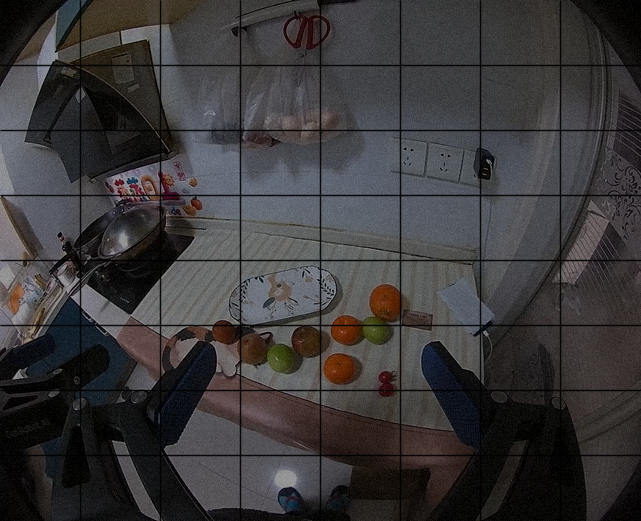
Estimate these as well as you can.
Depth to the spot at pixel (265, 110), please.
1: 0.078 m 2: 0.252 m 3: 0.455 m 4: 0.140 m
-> 3: 0.455 m
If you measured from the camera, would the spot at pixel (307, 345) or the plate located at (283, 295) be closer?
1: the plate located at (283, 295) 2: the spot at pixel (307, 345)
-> 2: the spot at pixel (307, 345)
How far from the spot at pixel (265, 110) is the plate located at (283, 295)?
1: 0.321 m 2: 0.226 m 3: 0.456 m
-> 3: 0.456 m
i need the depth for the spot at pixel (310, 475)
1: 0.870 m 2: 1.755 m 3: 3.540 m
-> 1: 0.870 m
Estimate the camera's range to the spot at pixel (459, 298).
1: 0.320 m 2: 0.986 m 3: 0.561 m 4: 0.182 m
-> 3: 0.561 m
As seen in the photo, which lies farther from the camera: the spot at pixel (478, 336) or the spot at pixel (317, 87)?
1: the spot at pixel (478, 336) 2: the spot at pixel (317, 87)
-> 1: the spot at pixel (478, 336)
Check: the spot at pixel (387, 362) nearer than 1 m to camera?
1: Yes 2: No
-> 1: Yes
